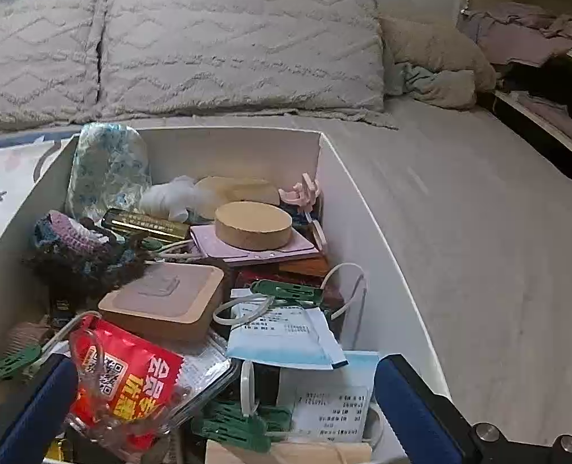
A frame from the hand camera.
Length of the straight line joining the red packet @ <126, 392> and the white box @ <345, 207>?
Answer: Approximately 21.4 cm.
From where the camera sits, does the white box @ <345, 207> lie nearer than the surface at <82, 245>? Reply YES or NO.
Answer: NO
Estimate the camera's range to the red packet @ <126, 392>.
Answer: The depth is 15.7 cm.
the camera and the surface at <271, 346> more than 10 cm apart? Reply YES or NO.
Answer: YES
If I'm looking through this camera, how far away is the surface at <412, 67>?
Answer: The depth is 93.6 cm.
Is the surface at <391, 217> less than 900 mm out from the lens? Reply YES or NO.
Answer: YES
